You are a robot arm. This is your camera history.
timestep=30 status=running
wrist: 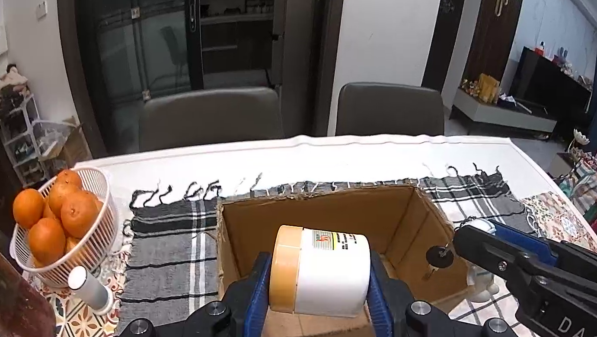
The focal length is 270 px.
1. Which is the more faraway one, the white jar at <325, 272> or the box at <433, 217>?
the box
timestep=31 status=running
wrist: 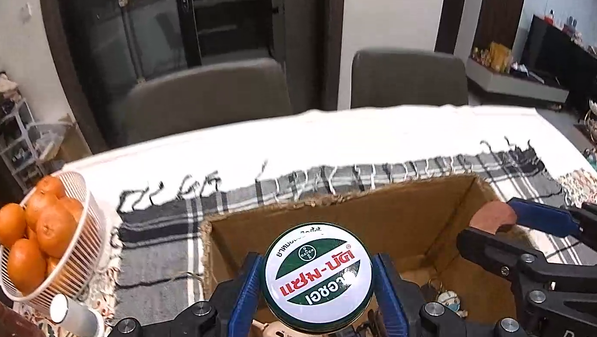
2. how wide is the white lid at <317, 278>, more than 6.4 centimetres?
no
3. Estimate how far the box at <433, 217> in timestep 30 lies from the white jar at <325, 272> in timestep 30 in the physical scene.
22.6 centimetres
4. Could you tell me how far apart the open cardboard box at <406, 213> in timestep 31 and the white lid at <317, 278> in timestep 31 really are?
14.8 centimetres
